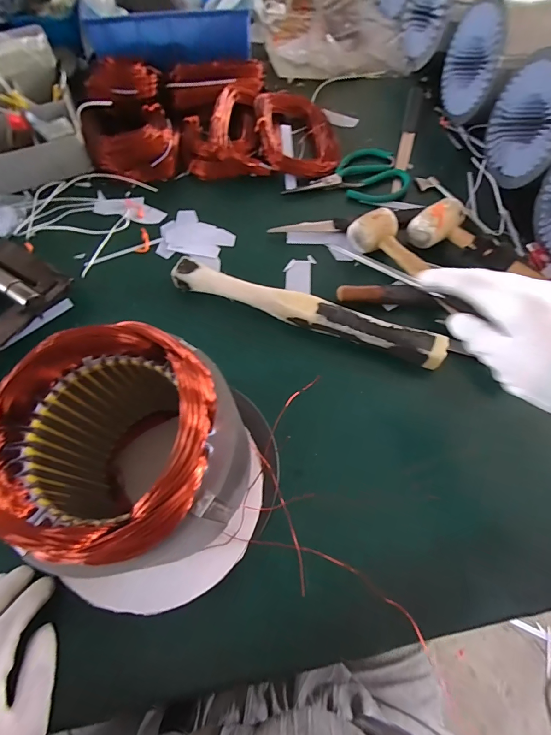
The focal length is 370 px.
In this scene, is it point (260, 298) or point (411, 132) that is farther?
point (411, 132)

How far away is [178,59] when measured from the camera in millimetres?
663

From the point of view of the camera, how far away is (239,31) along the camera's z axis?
65.2 centimetres

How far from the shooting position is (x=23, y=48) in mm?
493

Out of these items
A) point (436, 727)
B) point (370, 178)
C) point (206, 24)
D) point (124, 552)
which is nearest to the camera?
point (124, 552)

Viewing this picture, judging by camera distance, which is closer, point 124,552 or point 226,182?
point 124,552

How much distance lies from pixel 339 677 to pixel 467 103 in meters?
0.830

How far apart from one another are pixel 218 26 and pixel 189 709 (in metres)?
0.980

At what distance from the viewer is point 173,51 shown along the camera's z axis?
2.140ft

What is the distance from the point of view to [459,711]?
2.877 feet

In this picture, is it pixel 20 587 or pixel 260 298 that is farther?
pixel 260 298

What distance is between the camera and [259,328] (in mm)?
440

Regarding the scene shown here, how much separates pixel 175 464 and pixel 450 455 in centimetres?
27.8

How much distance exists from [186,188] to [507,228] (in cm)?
47.1

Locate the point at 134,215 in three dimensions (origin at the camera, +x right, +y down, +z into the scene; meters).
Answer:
(-0.202, -0.218, 0.524)

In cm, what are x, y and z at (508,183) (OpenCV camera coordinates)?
(34.1, -27.0, 53.6)

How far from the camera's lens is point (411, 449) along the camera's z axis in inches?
14.59

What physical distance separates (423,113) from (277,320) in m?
0.492

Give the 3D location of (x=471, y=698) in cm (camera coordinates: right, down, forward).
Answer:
(47.3, 79.8, 88.5)

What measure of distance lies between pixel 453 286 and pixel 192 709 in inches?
18.97

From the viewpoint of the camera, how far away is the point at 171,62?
66.5cm

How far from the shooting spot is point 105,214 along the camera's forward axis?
1.725 feet

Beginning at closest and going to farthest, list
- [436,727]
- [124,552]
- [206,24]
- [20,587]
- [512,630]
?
[124,552] → [20,587] → [436,727] → [206,24] → [512,630]
